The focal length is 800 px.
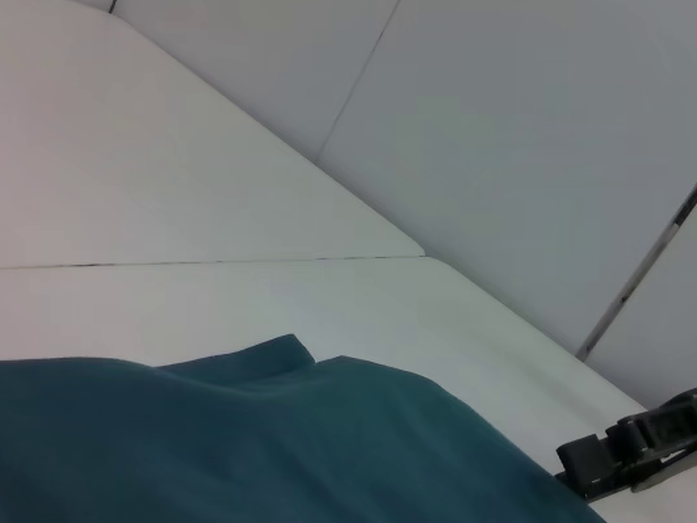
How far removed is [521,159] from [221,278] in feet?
1.35

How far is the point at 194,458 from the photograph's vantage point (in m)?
0.35

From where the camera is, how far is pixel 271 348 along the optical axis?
1.528 feet

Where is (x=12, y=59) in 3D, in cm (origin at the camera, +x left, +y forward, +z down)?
(29.8, 72.5, -18.0)

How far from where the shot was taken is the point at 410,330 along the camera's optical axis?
2.062 ft

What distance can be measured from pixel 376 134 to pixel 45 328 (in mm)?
582

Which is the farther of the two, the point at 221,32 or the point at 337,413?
the point at 221,32

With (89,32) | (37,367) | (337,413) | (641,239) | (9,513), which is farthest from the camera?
(89,32)

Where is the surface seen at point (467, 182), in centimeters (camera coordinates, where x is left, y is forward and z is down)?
(-12.9, 86.3, -8.5)

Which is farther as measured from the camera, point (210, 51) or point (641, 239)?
point (210, 51)

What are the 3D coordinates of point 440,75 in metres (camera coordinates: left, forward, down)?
(-0.100, 0.873, -0.204)

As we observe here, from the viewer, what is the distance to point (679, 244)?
29.98 inches

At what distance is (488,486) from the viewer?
44.0 centimetres

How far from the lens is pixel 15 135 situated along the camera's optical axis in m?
0.58

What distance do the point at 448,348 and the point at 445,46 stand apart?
38.1 centimetres

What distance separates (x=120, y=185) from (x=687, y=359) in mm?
540

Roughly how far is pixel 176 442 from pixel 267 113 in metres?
0.69

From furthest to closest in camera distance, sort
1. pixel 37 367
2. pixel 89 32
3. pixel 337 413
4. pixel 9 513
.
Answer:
1. pixel 89 32
2. pixel 337 413
3. pixel 37 367
4. pixel 9 513

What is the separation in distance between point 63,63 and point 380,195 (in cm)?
35.7

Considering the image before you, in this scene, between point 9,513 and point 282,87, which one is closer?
point 9,513

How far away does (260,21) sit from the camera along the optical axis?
0.99m

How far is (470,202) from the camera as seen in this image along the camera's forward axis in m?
0.86

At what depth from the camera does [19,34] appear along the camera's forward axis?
798 millimetres
